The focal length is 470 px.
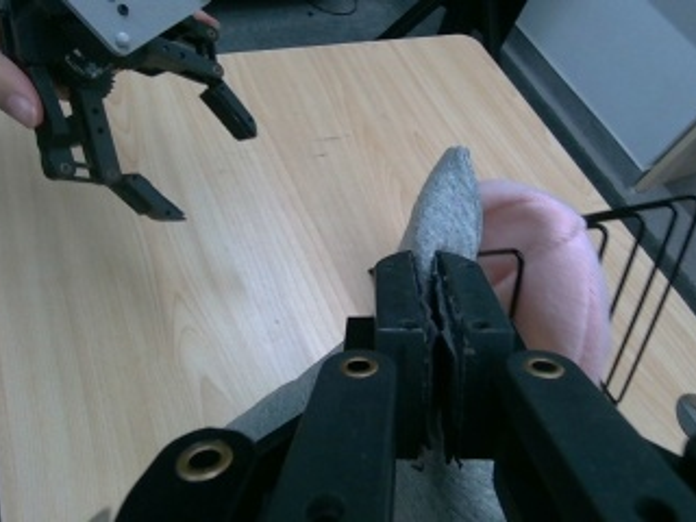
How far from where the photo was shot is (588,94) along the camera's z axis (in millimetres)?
1481

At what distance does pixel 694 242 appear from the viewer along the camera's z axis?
4.435ft

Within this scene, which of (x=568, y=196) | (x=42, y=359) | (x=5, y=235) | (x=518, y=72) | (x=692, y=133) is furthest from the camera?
(x=518, y=72)

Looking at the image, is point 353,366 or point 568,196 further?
point 568,196

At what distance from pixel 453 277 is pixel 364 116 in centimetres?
46.6

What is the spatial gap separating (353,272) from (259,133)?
0.181 meters

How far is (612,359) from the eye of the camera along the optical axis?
420 millimetres

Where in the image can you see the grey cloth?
(444,214)

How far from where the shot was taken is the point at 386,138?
1.698 ft

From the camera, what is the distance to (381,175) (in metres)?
0.488

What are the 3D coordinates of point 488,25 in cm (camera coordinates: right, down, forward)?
(43.1, -72.3, 141.0)

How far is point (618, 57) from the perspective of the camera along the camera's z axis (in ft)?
4.440

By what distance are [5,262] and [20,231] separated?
0.028 metres

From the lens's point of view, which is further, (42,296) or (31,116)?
(42,296)

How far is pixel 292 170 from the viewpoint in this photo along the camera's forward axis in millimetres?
470

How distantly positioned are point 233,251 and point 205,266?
0.088ft

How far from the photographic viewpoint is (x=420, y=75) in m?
0.586

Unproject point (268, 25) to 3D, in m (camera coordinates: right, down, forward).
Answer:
(-0.247, -0.747, 1.513)
